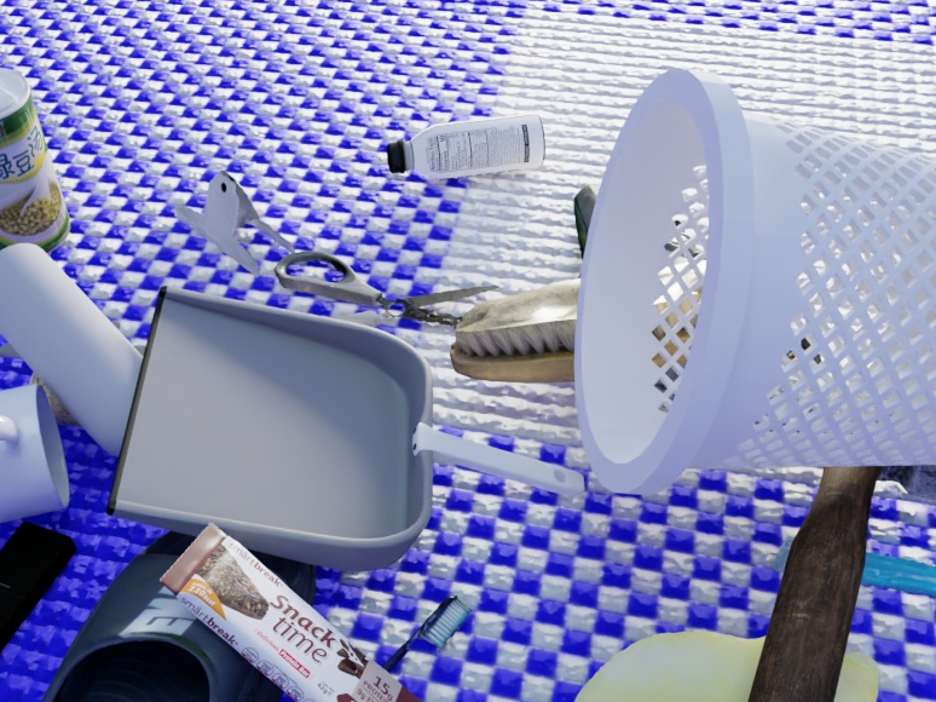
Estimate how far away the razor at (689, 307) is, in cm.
73.8
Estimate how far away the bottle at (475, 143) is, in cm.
83.2
